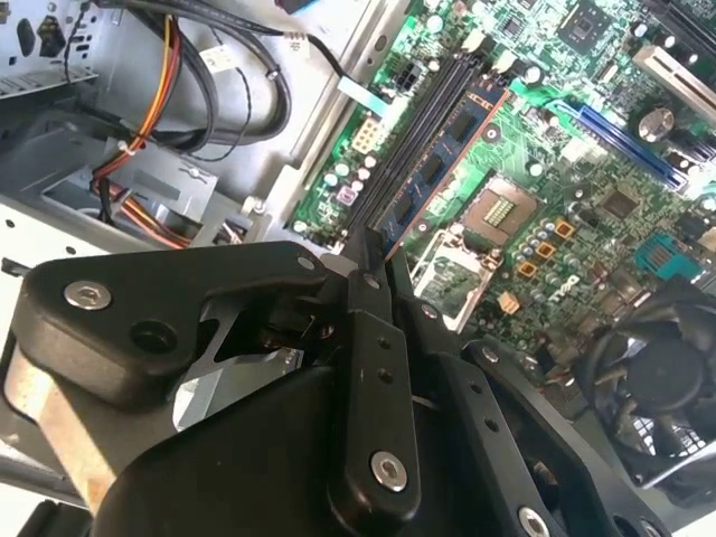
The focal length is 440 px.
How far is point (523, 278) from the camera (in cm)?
32.5
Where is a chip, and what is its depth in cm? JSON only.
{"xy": [620, 206], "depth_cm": 29.5}
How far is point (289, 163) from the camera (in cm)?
29.9
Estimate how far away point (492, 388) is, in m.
0.106
